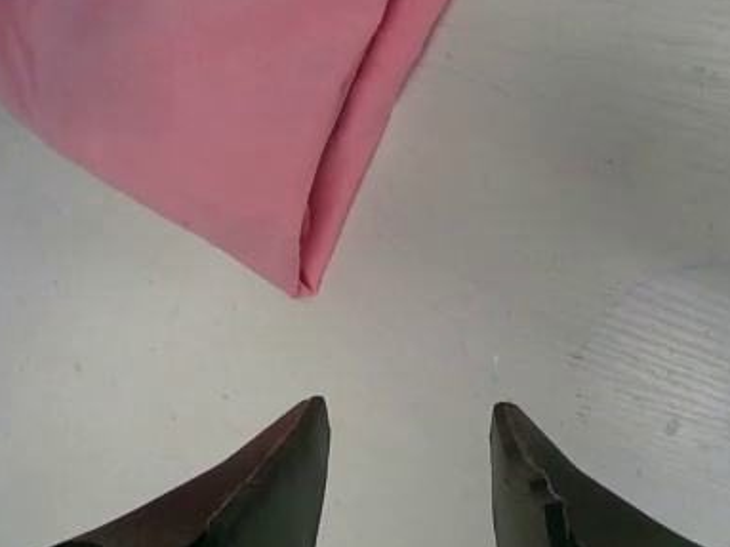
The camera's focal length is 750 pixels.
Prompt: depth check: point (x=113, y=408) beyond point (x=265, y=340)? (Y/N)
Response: Y

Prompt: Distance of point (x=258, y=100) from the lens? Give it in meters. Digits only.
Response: 0.298

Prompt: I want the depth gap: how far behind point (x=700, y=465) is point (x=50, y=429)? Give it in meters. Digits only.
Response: 0.185

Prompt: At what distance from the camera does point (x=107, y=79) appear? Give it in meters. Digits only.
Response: 0.317

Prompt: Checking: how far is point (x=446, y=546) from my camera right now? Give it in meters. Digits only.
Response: 0.299

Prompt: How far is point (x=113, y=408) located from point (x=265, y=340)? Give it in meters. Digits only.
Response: 0.114

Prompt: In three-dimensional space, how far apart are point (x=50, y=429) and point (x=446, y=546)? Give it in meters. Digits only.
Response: 0.243

